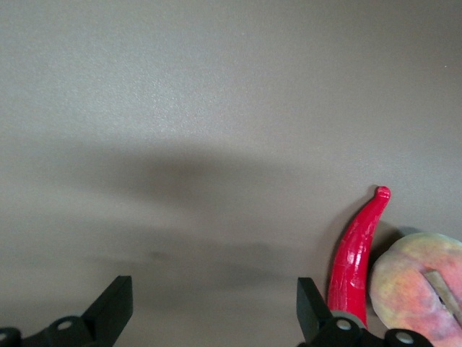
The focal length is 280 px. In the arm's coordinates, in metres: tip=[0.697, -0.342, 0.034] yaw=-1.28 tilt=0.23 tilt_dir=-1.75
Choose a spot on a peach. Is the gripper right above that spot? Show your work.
Peach: at (416, 281)
Where the gripper would land: (207, 252)
Gap right in the picture ~ 0.131 m
Gap up in the picture ~ -0.013 m
Picture right, in the arm's axes = (cos(yaw), sin(yaw)) = (cos(-1.28), sin(-1.28)) = (0.287, -0.958)
Picture up, in the arm's axes = (-sin(yaw), cos(yaw)) = (0.958, 0.287)
Move = gap right * picture right + gap up * picture up = 0.131 * (0.287, -0.958) + (-0.013) * (0.958, 0.287) = (0.025, -0.129) m
Target = tip + move = (0.697, -0.342) + (0.025, -0.129) = (0.722, -0.471) m
Length of the move = sqrt(0.025**2 + (-0.129)**2) = 0.131 m
Lined up (within 0.02 m)? 0.131 >= 0.02, so no
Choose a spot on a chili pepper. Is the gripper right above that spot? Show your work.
Chili pepper: at (347, 287)
Where the gripper would land: (207, 252)
Gap right in the picture ~ 0.102 m
Gap up in the picture ~ -0.032 m
Picture right, in the arm's axes = (cos(yaw), sin(yaw)) = (cos(-1.28), sin(-1.28)) = (0.287, -0.958)
Picture up, in the arm's axes = (-sin(yaw), cos(yaw)) = (0.958, 0.287)
Move = gap right * picture right + gap up * picture up = 0.102 * (0.287, -0.958) + (-0.032) * (0.958, 0.287) = (-0.001, -0.107) m
Target = tip + move = (0.697, -0.342) + (-0.001, -0.107) = (0.696, -0.449) m
Length of the move = sqrt((-0.001)**2 + (-0.107)**2) = 0.107 m
Lined up (within 0.02 m)? 0.107 >= 0.02, so no
